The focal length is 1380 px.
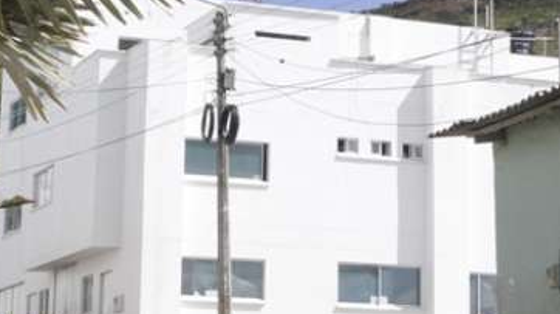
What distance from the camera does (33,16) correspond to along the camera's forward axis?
7146 mm

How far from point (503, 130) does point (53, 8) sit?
12.8 m

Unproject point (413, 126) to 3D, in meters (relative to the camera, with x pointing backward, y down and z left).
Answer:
(-34.28, -0.77, -3.32)

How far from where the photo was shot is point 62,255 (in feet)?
115

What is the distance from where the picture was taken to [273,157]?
32.9 metres

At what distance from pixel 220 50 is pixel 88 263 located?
30.9 ft

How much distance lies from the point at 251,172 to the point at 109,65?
460cm

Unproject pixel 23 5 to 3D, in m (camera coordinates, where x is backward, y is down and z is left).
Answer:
(-6.18, -0.68, 1.15)

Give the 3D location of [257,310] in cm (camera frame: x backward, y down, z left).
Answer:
(-3204, 357, 52)

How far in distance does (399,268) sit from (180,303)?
18.2 feet

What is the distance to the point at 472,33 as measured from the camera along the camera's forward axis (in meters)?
40.3

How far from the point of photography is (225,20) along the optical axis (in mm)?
28134

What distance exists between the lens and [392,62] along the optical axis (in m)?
39.6

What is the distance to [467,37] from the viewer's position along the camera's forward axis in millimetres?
40718

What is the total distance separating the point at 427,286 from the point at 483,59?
8151mm

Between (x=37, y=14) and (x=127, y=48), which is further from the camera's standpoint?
(x=127, y=48)

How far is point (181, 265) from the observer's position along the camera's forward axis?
104 feet

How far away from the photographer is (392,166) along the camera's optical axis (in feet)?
111

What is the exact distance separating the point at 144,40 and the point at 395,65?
633 cm
